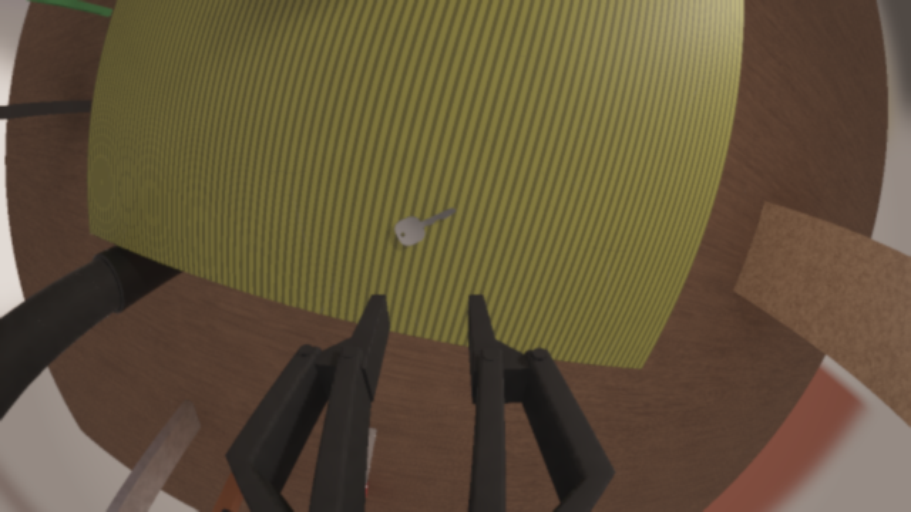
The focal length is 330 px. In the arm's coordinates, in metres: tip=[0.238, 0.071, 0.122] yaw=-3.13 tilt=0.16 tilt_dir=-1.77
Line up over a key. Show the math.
Key: pixel (417, 226)
Going straight down, the gripper lands at: (434, 224)
Offset right in the picture ≈ -0.014 m
Offset up in the picture ≈ -0.001 m
Picture right, in the arm's axes = (cos(yaw), sin(yaw)) = (cos(-3.13), sin(-3.13)) = (-1.000, -0.012)
Picture up, in the arm's axes = (-sin(yaw), cos(yaw)) = (0.012, -1.000)
Move = offset right × picture right + offset up × picture up = -0.014 × (-1.000, -0.012) + (-0.001) × (0.012, -1.000) = (0.014, 0.001) m
New position = tip + move = (0.238, 0.071) + (0.014, 0.001) = (0.252, 0.072) m
Distance to move = √(0.014² + 0.001²) = 0.014 m
Lined up before the move (within 0.02 m)? 0.014 < 0.02, so yes
